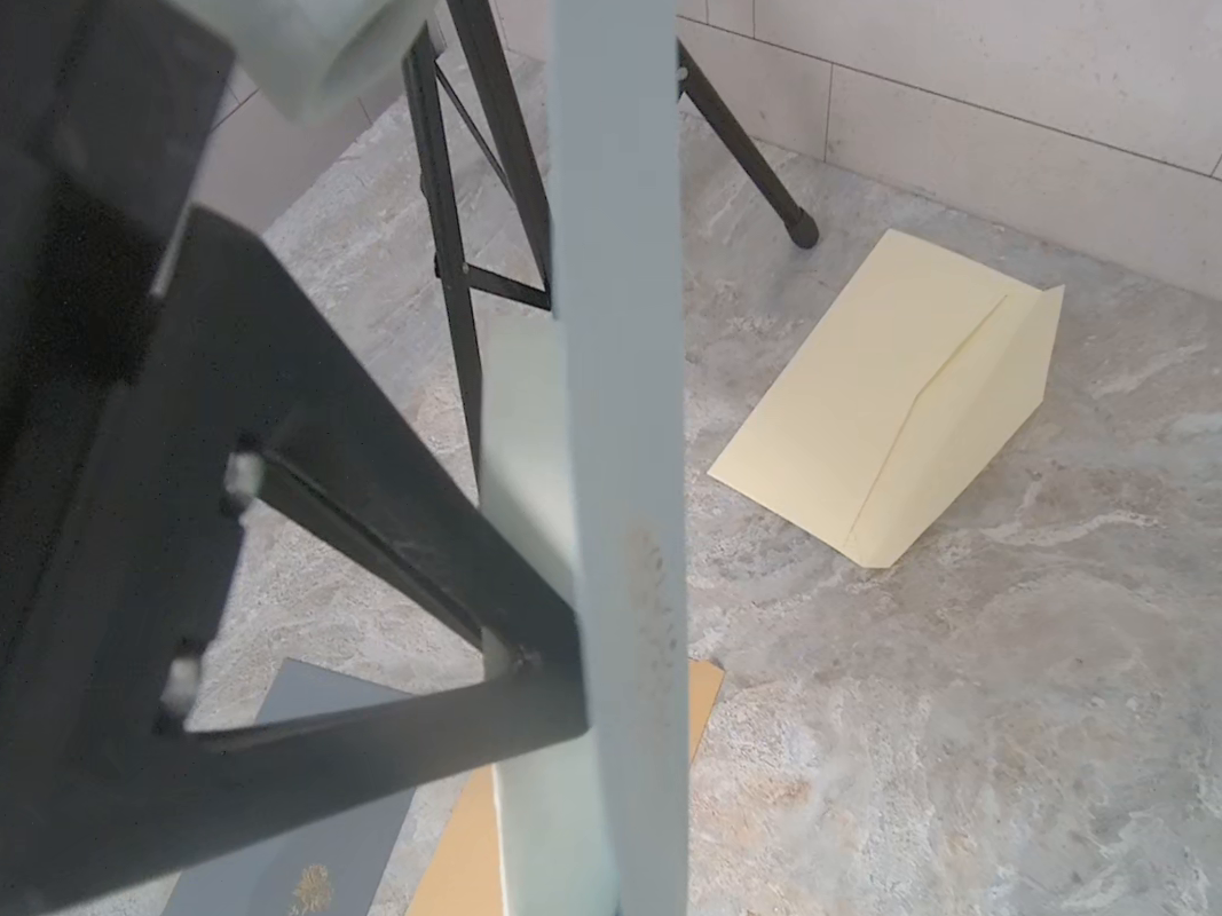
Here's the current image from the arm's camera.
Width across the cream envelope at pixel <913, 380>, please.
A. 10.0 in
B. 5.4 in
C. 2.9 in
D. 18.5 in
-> B
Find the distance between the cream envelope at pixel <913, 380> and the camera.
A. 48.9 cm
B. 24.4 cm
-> A
